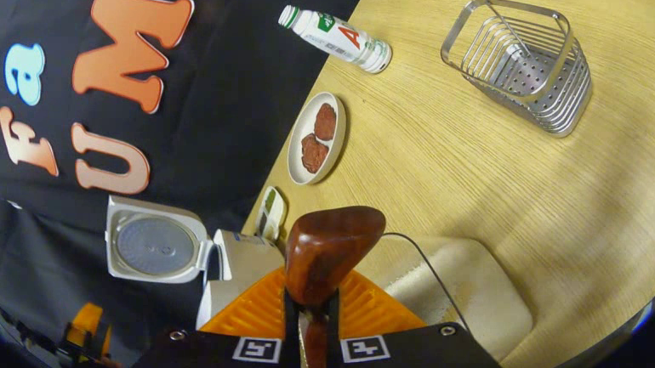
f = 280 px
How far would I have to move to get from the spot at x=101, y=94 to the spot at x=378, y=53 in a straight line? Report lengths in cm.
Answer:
Roughly 75.5cm.
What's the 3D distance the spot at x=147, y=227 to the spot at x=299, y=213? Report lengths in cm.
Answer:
About 33.9cm.
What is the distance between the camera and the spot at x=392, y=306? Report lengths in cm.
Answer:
It's roughly 10.4cm from the lens.
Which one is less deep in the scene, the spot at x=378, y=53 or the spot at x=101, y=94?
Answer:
The spot at x=378, y=53, it seems.
